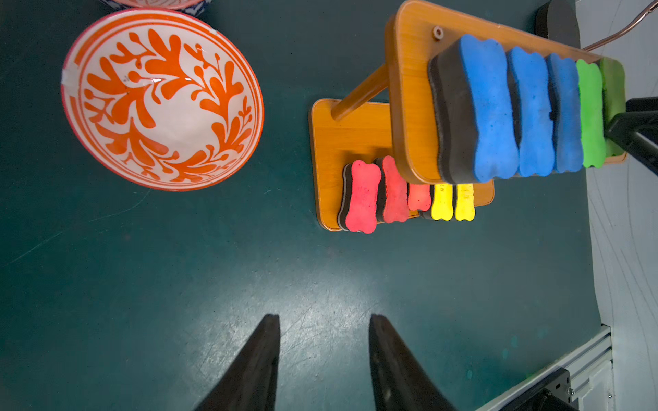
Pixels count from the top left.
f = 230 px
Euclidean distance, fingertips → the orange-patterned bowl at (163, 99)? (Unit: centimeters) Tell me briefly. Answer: I estimate 20.3 centimeters.
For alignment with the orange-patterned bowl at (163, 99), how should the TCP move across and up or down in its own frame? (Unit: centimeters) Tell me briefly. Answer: It's 13.1 centimeters left and 7.1 centimeters up.
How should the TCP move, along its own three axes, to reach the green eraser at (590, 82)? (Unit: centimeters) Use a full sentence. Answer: 18.7 centimeters right, 8.4 centimeters up and 11.6 centimeters forward to get there.
